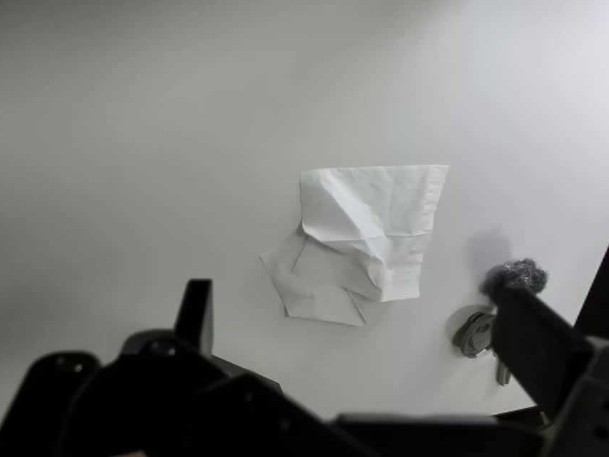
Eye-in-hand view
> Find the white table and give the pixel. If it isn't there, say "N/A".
(12, 125)
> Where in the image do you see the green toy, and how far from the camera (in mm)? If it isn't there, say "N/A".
N/A
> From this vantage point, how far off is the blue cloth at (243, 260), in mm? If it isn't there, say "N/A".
N/A
